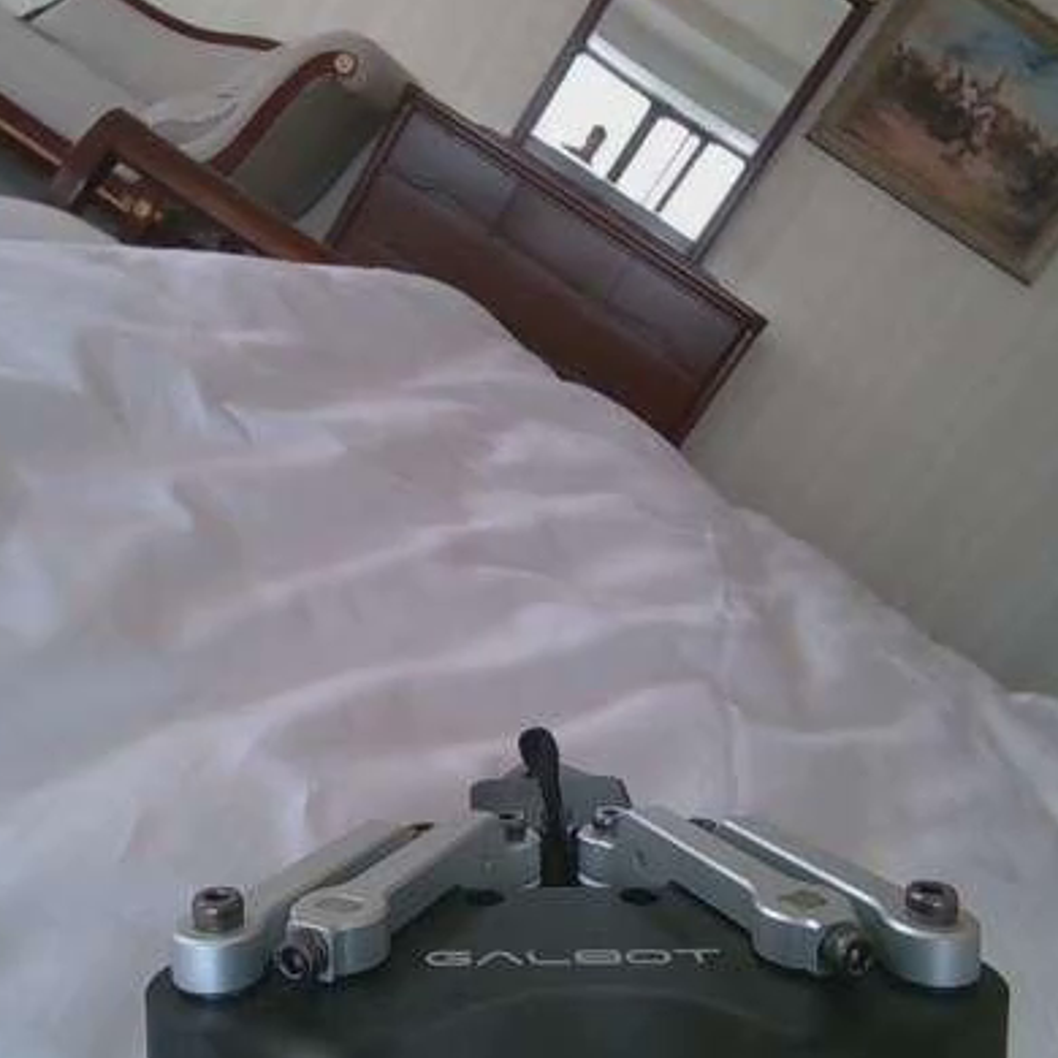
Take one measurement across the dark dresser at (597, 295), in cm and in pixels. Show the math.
Actual size ≈ 111.9 cm
Edges: (370, 166), (728, 370)
Size in pixels = √((728 − 370)² + (370 − 166)²) = 412 px
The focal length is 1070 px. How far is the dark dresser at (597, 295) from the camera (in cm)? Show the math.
Depth = focal length × actual size ÷ size in pixels = 1070 × 111.9 ÷ 412 = 290.6 cm
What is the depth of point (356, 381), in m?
0.755
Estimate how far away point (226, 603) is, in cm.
39.8
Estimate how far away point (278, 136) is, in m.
2.738
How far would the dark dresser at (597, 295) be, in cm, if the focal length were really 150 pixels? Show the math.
Depth = focal length × actual size ÷ size in pixels = 150 × 111.9 ÷ 412 = 40.7 cm
